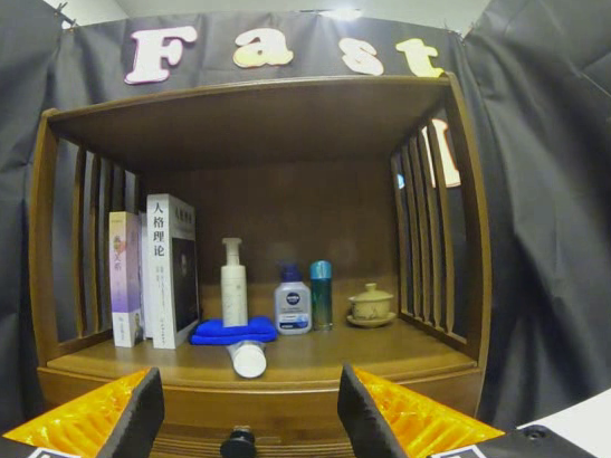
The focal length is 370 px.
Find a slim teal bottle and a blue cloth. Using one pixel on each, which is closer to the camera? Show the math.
Slim teal bottle: pixel (320, 272), depth ≈ 61.4 cm
Blue cloth: pixel (210, 335), depth ≈ 54.9 cm
Comparison: 54.9 < 61.4
Closer to the camera: blue cloth
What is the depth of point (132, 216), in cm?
56.1
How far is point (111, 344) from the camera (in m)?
0.522
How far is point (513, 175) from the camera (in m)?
1.018
